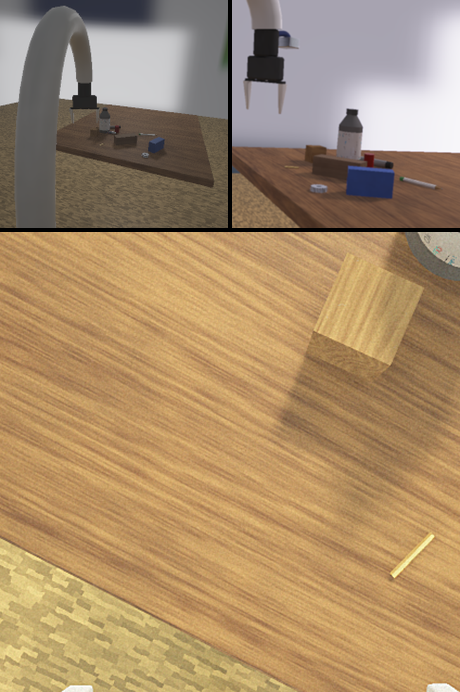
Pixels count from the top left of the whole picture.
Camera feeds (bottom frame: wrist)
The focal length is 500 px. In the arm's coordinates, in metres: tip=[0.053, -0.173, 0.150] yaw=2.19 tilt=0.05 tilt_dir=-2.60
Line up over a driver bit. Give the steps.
Driver bit: pixel (411, 555)
Spot straight below the gripper: (261, 598)
Gap right in the image ≈ 0.078 m
Gap up in the image ≈ 0.024 m
Image right, in the arm's axes = (cos(yaw), sin(yaw)) = (cos(2.19), sin(2.19)) = (-0.580, 0.814)
Image up, in the arm's axes = (-sin(yaw), cos(yaw)) = (-0.814, -0.580)
Move = gap right · image right + gap up · image up = 0.078 · (-0.580, 0.814) + 0.024 · (-0.814, -0.580) = (-0.065, 0.050) m
Target = tip + move = (0.053, -0.173) + (-0.065, 0.050) = (-0.012, -0.123) m
Length of the move = √((-0.065)² + 0.050²) = 0.082 m
Lined up to begin with (within 0.02 m)? 0.082 ≥ 0.02, so no
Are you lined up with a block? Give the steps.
Block: pixel (364, 318)
Spot straight below the gripper: (261, 598)
Gap right in the image ≈ 0.044 m
Gap up in the image ≈ 0.136 m
Image right, in the arm's axes = (cos(yaw), sin(yaw)) = (cos(2.19), sin(2.19)) = (-0.580, 0.814)
Image up, in the arm's axes = (-sin(yaw), cos(yaw)) = (-0.814, -0.580)
Move = gap right · image right + gap up · image up = 0.044 · (-0.580, 0.814) + 0.136 · (-0.814, -0.580) = (-0.136, -0.043) m
Target = tip + move = (0.053, -0.173) + (-0.136, -0.043) = (-0.083, -0.216) m
Length of the move = √((-0.136)² + (-0.043)²) = 0.143 m
Lined up (within 0.02 m)? 0.143 ≥ 0.02, so no
